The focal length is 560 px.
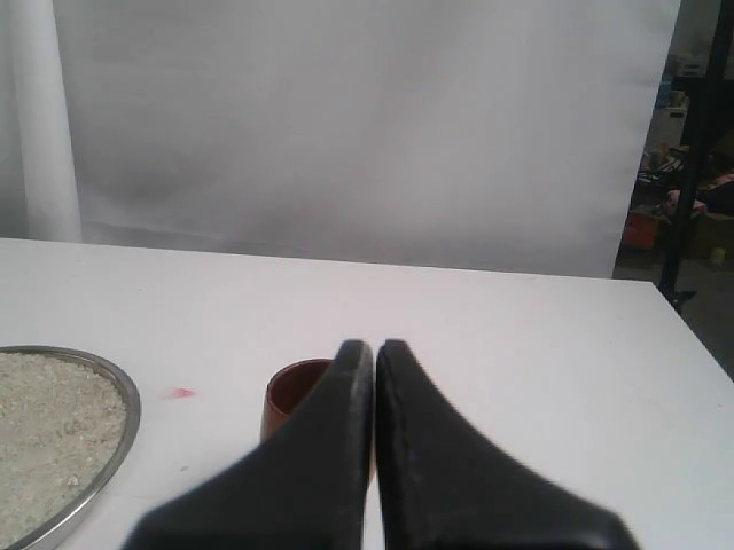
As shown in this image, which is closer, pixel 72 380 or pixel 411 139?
pixel 72 380

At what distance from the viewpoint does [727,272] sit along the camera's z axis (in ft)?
8.34

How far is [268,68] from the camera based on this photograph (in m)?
0.78

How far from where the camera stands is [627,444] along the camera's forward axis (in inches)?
17.12

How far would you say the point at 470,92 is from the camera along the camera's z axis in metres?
0.75

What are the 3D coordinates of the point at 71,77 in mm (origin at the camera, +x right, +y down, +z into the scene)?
(-425, -253, 824)

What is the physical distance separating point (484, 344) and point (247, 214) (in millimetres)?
461

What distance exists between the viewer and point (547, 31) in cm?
71.0

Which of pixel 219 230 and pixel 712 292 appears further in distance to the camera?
pixel 712 292

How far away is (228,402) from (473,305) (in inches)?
11.80

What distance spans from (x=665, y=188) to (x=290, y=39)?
2516 millimetres

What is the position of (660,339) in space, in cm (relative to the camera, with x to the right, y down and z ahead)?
(30.2, 9.0, 58.6)

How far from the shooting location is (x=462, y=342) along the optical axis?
0.56m

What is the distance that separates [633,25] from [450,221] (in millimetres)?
333

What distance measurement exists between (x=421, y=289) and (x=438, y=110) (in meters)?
0.26

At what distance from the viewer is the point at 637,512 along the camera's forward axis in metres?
0.37

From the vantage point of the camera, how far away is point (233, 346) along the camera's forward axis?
0.54m

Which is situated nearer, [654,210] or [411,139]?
[411,139]

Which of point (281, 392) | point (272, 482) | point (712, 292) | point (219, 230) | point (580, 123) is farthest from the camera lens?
point (712, 292)

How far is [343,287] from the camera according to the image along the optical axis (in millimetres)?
668

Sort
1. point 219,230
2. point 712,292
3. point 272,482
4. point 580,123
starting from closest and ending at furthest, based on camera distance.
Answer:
point 272,482, point 580,123, point 219,230, point 712,292

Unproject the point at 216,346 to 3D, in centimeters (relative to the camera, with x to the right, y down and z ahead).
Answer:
(-14.2, 8.9, 53.6)

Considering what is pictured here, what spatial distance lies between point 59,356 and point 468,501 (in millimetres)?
468
